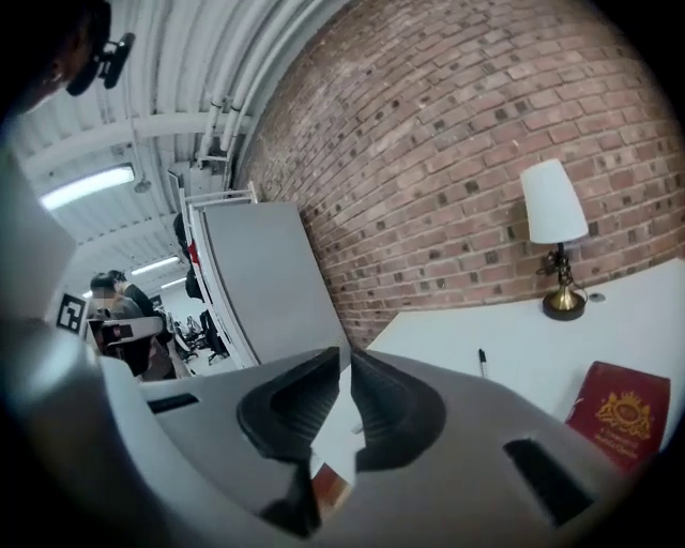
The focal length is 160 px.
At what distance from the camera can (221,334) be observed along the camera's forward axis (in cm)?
89.1

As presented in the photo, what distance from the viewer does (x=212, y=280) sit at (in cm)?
53.7

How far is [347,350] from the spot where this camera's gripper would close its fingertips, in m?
0.94

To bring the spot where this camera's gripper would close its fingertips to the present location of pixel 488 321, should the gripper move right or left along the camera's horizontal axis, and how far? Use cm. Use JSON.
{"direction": "right", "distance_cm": 45.3}

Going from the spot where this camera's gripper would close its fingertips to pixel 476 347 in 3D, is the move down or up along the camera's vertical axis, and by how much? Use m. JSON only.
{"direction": "down", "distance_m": 0.157}

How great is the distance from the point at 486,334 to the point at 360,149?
0.81 meters

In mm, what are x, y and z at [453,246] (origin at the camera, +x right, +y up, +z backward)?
(377, 73, -496)

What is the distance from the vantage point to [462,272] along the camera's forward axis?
49.6 centimetres

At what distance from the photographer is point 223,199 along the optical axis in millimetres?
1085

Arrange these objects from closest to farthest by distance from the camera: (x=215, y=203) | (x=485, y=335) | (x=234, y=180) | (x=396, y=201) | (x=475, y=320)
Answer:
(x=485, y=335), (x=475, y=320), (x=396, y=201), (x=215, y=203), (x=234, y=180)

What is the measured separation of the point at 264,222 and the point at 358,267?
0.52 m

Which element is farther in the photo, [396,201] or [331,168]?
[331,168]

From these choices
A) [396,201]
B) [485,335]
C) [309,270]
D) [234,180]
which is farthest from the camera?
[234,180]

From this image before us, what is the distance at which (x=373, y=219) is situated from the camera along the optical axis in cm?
67.7

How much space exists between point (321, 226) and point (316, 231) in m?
0.06

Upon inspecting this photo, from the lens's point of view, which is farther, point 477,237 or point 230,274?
point 230,274

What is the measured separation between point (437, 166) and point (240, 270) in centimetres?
85.9

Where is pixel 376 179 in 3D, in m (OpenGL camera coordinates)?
(0.129, 0.362, -0.605)

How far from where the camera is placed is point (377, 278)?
2.477ft

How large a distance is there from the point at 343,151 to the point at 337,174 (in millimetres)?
115

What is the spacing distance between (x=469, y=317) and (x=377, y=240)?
469 millimetres

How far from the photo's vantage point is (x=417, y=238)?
1.879 feet

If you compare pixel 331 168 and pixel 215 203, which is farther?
pixel 215 203

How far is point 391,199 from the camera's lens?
59.4 centimetres

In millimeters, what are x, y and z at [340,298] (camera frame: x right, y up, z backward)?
(-23, -187, -979)

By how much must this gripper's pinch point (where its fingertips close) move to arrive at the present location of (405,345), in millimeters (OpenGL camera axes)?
(206, -202, -376)

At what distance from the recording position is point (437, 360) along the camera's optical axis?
0.36 meters
